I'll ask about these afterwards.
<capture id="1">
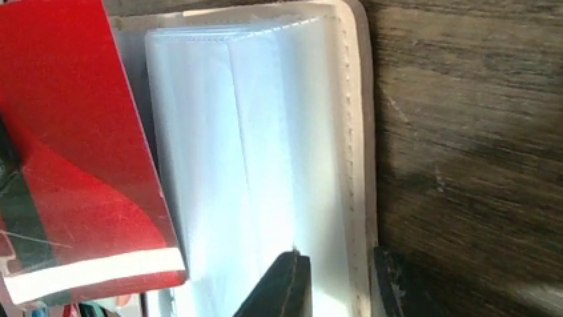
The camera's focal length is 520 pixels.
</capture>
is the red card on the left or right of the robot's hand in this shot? Left
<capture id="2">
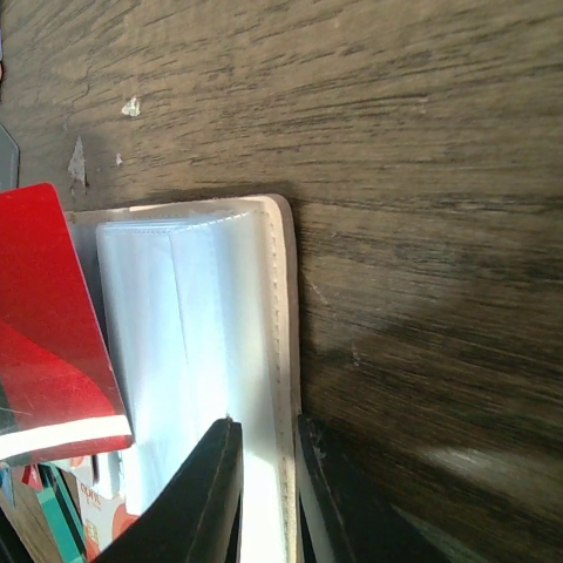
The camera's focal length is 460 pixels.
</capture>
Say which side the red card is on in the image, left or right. Left
